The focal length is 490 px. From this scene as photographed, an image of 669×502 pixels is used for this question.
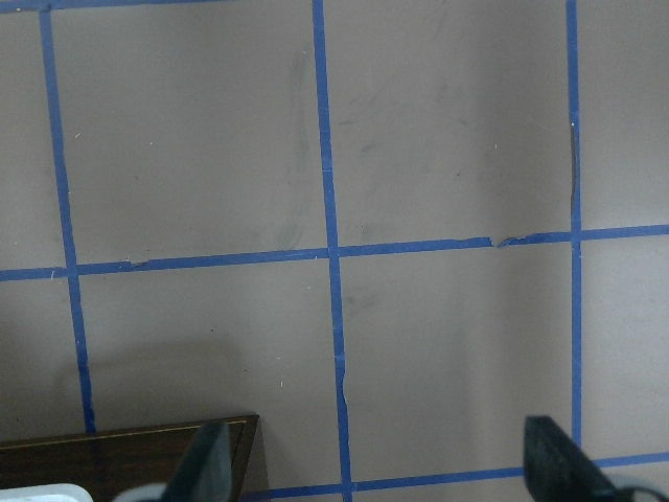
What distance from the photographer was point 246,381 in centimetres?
46.9

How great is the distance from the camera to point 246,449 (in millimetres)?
413

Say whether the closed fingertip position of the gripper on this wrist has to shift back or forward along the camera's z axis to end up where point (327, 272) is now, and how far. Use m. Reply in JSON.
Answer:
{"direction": "forward", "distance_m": 0.302}

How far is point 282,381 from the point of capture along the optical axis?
0.471m

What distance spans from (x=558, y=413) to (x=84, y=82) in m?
0.553

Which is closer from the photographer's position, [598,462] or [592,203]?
[592,203]

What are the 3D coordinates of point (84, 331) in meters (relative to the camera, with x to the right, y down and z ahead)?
(-0.237, 0.073, 0.455)

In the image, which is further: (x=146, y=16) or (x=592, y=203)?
(x=592, y=203)

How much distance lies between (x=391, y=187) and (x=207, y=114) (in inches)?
7.14

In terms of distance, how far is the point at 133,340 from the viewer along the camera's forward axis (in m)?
0.459

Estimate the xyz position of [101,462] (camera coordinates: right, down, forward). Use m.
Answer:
(-0.201, 0.180, 0.416)

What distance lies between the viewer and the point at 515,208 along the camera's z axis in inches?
18.34

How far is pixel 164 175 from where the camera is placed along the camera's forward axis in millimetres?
444

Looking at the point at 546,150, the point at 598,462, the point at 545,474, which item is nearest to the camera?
the point at 545,474

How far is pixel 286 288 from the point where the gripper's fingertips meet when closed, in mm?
308

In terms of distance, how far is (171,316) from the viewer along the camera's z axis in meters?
0.459

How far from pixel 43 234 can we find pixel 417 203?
34.7 centimetres

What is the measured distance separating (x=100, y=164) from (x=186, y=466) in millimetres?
391

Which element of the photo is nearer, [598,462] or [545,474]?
[545,474]

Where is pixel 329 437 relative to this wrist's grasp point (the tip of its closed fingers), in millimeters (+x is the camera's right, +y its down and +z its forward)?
(-18, 125, 320)

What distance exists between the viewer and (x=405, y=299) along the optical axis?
1.540 ft

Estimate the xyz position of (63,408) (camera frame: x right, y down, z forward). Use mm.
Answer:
(-261, 149, 462)

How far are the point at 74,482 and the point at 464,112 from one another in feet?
1.524

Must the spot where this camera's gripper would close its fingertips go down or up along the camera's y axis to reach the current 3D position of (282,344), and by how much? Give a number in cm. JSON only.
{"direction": "down", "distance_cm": 3.0}

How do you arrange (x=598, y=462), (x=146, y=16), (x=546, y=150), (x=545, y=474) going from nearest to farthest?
1. (x=545, y=474)
2. (x=146, y=16)
3. (x=546, y=150)
4. (x=598, y=462)

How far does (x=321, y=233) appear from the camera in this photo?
458 millimetres

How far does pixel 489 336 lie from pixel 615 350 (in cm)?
13.1
